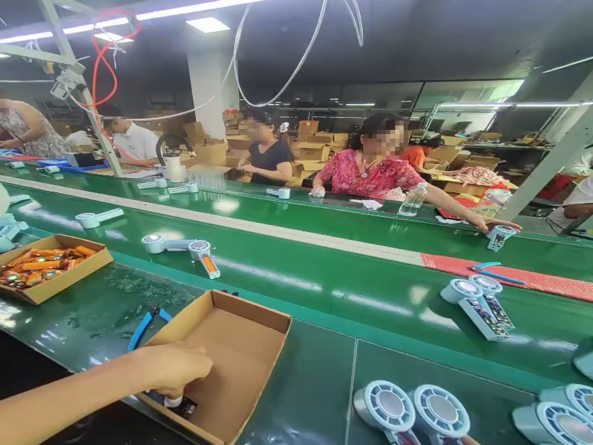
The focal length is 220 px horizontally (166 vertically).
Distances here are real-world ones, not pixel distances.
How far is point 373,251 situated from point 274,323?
0.466 metres

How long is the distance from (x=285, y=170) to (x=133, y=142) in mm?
1221

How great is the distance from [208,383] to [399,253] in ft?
2.170

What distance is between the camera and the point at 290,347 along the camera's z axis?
39.3 cm

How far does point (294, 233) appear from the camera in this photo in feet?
2.522

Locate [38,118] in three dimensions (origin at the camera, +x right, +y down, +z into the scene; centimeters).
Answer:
(-224.1, -121.3, 166.3)

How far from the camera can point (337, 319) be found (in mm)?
471

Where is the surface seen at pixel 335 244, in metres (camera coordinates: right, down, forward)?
(0.122, 0.094, 0.753)

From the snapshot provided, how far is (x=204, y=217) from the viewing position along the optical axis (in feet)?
2.718

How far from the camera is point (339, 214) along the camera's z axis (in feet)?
4.497

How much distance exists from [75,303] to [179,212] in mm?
508

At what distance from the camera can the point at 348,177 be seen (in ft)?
4.017

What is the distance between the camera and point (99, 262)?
502 millimetres

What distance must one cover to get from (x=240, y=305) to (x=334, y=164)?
42.83 inches

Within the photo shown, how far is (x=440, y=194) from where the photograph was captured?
1.025 meters

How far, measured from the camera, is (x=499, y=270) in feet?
2.367

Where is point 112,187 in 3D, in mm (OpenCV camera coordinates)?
(-1298, -327, 1416)
